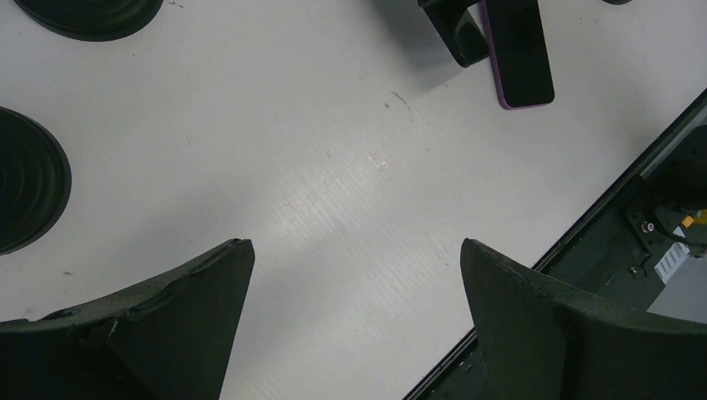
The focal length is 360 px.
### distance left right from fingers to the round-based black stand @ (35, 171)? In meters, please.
0.239 m to the left, more or less.

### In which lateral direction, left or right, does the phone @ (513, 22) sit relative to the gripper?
Right, no doubt.

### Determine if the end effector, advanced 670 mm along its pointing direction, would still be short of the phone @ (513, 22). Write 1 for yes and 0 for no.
0

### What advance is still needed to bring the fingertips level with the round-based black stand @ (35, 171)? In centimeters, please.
10.6 cm in the pointing direction.

